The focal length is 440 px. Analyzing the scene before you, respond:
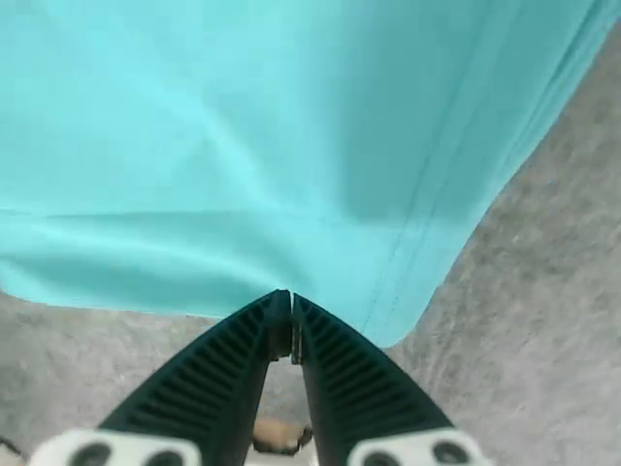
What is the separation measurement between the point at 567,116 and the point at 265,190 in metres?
0.105

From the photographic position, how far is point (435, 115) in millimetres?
138

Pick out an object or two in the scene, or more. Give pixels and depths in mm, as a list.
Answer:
- teal shirt (242, 125): 144 mm

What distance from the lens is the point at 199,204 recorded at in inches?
6.34

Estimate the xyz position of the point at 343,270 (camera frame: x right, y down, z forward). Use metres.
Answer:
(0.009, 0.015, 0.177)

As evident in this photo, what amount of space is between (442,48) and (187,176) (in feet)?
0.305

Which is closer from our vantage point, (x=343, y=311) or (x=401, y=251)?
(x=401, y=251)

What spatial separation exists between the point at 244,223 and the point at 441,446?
0.111 meters

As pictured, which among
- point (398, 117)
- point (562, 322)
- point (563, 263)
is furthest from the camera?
point (562, 322)

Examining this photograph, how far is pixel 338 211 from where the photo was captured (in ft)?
0.526

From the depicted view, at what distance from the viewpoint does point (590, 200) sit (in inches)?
6.47

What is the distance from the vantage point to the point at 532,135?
14.7 cm

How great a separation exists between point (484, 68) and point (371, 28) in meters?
0.036

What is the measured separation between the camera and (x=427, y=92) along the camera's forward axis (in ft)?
0.441

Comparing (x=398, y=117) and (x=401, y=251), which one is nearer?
(x=398, y=117)

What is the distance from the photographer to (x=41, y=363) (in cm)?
24.2

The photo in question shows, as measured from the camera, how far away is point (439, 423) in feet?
0.268

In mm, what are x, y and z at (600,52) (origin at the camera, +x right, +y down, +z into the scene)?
(85, -55, 132)
